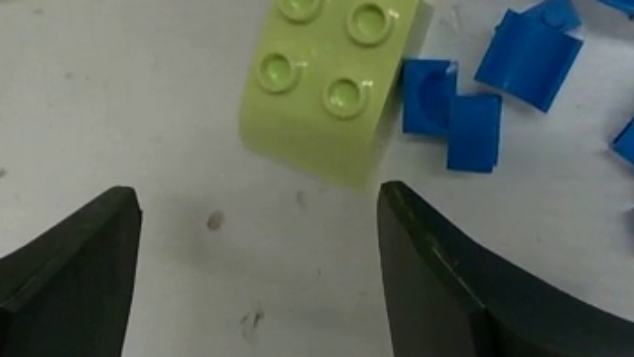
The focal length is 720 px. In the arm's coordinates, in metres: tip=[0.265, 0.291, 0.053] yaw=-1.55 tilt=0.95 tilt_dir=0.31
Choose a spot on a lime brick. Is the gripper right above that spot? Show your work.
Lime brick: pixel (317, 111)
Spot straight below the gripper: (307, 186)
Gap right in the picture ≈ 0.010 m
Gap up in the picture ≈ 0.019 m
Picture right, in the arm's axes = (cos(yaw), sin(yaw)) = (cos(-1.55), sin(-1.55)) = (0.021, -1.000)
Picture up, in the arm's axes = (-sin(yaw), cos(yaw)) = (1.000, 0.021)
Move = gap right · picture right + gap up · picture up = 0.010 · (0.021, -1.000) + 0.019 · (1.000, 0.021) = (0.019, -0.010) m
Goal = tip + move = (0.265, 0.291) + (0.019, -0.010) = (0.284, 0.281) m
Distance to move = √(0.019² + (-0.010)²) = 0.021 m
Lined up (within 0.02 m)? 0.021 ≥ 0.02, so no
